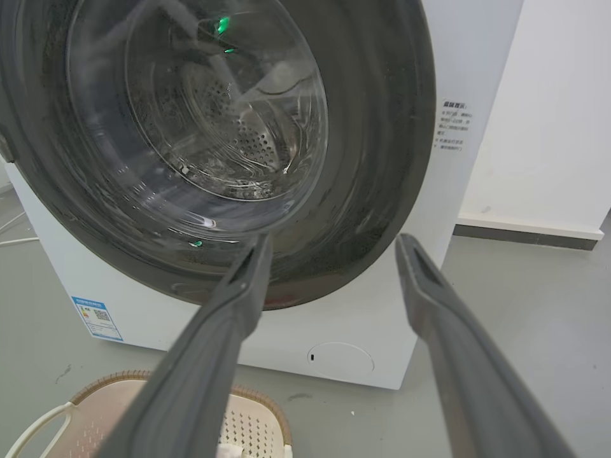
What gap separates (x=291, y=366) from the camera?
1.954 ft

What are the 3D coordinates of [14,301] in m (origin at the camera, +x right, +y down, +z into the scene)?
(-0.732, 0.182, 0.814)

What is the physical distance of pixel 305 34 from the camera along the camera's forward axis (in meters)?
0.277

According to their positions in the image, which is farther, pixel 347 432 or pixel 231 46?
pixel 347 432

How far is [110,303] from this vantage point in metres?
0.602

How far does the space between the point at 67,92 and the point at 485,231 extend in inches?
43.58

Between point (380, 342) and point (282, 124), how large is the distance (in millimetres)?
366

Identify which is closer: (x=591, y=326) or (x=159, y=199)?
(x=159, y=199)

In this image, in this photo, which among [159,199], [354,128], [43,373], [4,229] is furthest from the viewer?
[4,229]

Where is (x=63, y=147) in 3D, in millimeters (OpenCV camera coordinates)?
(-306, -104, 410)

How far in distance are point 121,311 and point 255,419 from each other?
340 millimetres

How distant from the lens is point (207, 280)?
1.472 feet

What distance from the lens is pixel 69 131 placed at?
0.405m

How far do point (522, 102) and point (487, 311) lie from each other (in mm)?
570

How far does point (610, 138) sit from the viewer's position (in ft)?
2.597

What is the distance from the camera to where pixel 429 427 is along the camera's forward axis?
522 mm

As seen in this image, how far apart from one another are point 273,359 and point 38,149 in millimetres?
479

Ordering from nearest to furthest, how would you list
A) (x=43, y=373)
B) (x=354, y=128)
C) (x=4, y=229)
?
(x=354, y=128) → (x=43, y=373) → (x=4, y=229)

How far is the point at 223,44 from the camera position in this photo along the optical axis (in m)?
0.356

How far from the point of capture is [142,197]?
17.72 inches

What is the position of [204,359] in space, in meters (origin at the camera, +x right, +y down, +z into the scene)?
(-0.024, 0.031, 0.077)

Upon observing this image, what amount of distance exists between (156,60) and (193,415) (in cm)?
42.8

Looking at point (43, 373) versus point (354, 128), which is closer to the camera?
point (354, 128)
